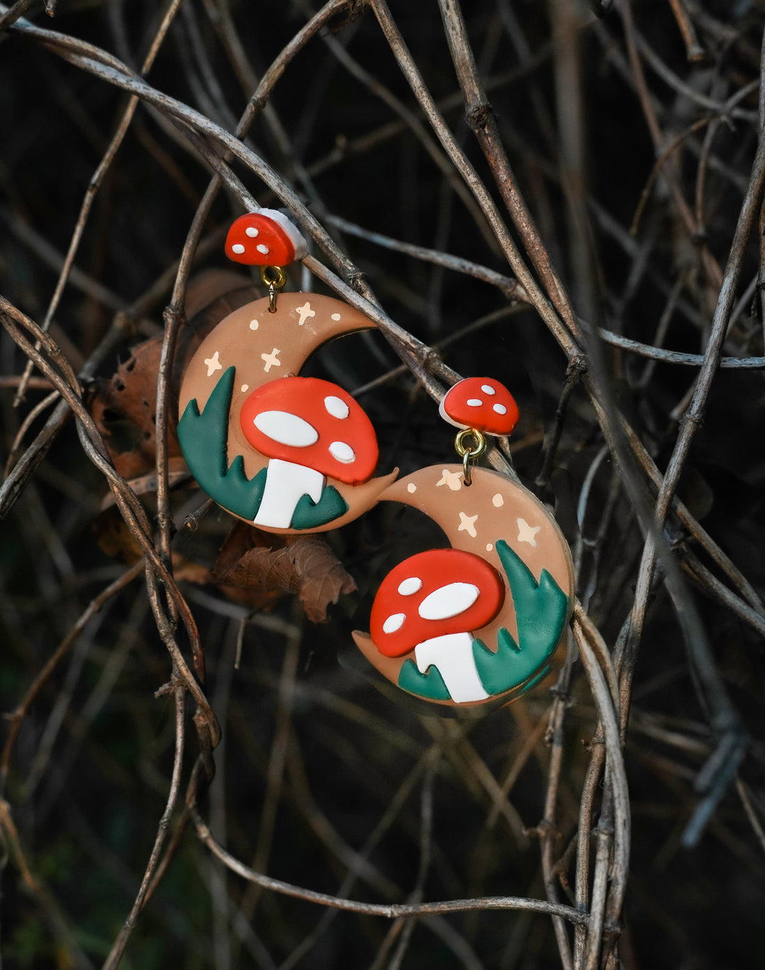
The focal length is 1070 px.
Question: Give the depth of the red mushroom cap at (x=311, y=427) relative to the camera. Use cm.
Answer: 19.0 cm

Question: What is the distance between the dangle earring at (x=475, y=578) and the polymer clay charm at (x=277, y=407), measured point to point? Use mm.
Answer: 47 mm

